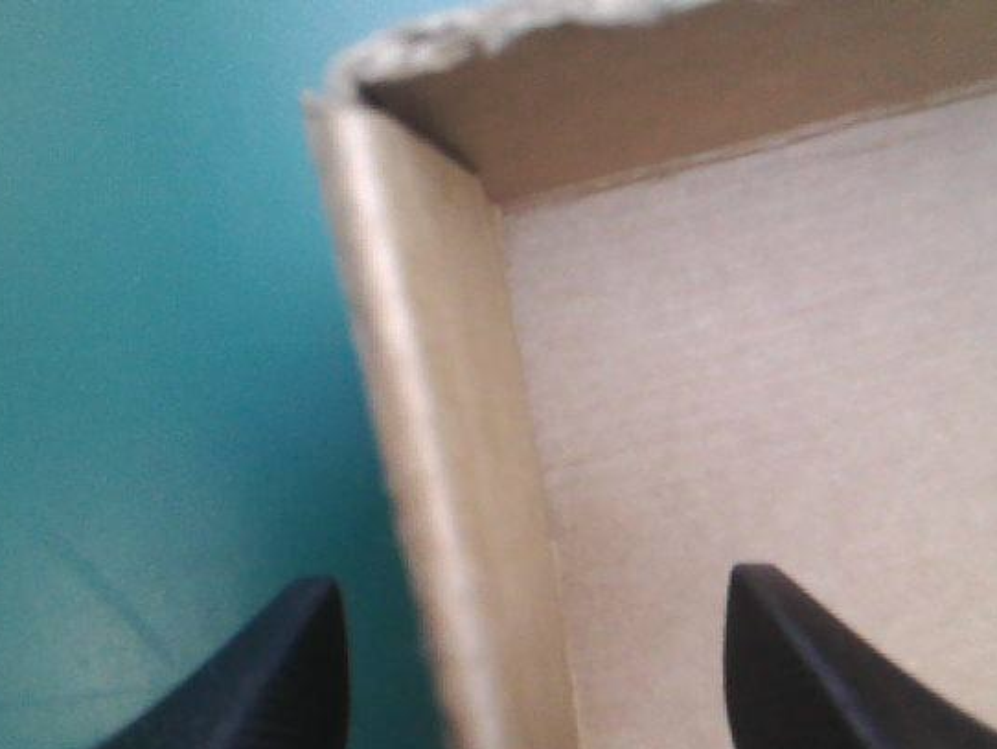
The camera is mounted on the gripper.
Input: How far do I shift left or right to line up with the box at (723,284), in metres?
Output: 0.036 metres to the right
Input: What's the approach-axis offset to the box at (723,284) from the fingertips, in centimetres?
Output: 6.4 centimetres
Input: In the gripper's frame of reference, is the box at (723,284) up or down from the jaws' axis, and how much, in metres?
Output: 0.032 metres up
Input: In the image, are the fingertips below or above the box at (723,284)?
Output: below
